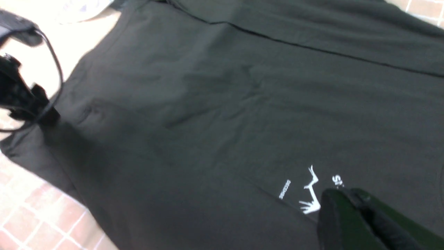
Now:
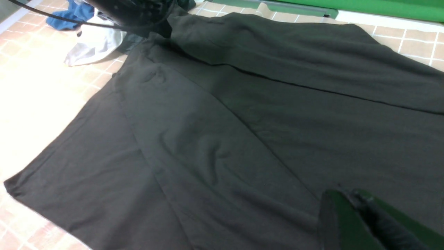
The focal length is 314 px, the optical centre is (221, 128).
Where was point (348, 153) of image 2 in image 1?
[349, 116]
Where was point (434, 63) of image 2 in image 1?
[442, 23]
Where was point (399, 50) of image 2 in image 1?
[407, 9]
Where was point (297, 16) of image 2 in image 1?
out of view
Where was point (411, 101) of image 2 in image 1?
[416, 63]
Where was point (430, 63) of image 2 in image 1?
[438, 23]
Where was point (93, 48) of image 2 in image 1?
[85, 5]
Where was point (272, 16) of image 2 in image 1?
out of view
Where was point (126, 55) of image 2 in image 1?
[119, 13]
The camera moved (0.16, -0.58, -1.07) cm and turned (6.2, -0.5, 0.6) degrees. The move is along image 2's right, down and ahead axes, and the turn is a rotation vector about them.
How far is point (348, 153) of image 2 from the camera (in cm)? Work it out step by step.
Same point in image 1: (349, 116)
Lens distortion: small
With the camera's turn undone = (349, 116) rotated by (-6.2, 0.5, -0.6) degrees = (352, 149)
Shift in x = 352 − 348 = 4 px, too small to triangulate
Depth ≈ 42.2 cm
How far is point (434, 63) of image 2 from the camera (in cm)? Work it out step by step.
Same point in image 1: (442, 23)
Lens distortion: small
With the camera's turn undone = (442, 23) rotated by (-6.2, 0.5, -0.6) degrees = (439, 57)
Shift in y = 57 − 63 = -6 px, too small to triangulate
Depth ≈ 48.1 cm
